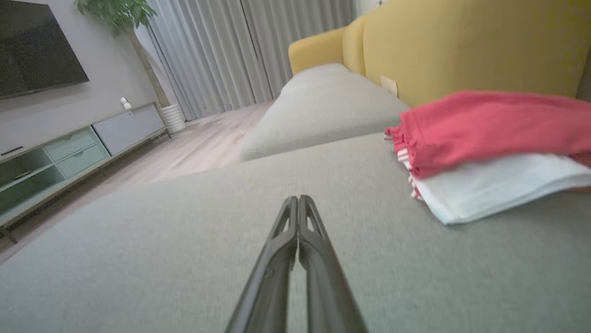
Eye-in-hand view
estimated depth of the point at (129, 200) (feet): 1.5
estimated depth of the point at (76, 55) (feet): 7.2
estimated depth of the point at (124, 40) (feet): 9.3
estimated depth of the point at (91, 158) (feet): 6.3
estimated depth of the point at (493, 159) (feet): 0.7
